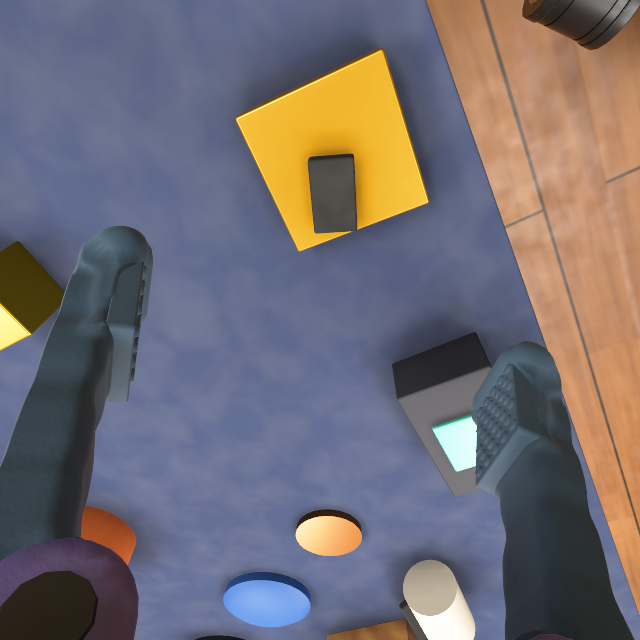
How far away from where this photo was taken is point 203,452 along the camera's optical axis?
1.634ft

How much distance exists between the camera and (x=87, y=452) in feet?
0.233

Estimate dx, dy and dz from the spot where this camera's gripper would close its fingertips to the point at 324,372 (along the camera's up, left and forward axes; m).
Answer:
(-0.048, -0.002, 0.297)

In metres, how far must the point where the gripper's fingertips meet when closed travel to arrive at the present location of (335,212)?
0.189

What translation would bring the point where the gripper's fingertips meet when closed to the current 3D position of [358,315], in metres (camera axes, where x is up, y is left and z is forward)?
(0.006, -0.031, 0.262)

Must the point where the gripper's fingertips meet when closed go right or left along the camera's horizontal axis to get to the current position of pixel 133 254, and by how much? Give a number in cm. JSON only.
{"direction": "left", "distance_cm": 4.8}

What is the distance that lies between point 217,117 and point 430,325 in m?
0.236

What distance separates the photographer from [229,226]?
14.18 inches

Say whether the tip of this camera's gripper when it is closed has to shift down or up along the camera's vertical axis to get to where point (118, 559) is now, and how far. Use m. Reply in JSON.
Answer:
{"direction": "down", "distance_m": 0.027}

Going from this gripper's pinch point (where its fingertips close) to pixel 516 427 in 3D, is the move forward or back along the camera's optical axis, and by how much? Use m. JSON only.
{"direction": "back", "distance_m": 0.032}

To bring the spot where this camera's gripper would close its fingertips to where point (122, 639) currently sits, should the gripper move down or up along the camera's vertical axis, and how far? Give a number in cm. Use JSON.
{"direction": "down", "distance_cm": 3.2}

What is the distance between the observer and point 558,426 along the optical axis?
0.111m

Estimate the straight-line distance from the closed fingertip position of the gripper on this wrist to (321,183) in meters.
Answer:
0.187

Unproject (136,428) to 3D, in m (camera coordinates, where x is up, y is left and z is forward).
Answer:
(-0.114, 0.193, 0.483)

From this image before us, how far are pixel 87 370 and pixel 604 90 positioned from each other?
47.15 inches

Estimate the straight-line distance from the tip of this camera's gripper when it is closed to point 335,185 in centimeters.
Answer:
18.7

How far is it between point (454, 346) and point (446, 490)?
205 mm

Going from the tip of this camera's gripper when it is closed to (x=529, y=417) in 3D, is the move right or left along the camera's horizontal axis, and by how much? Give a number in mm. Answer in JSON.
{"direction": "right", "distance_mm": 47}

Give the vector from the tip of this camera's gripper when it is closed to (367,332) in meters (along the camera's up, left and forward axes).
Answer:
(-0.009, -0.040, 0.271)

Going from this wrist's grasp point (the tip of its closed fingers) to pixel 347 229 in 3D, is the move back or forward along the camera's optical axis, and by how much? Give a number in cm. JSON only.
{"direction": "forward", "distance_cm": 18.0}
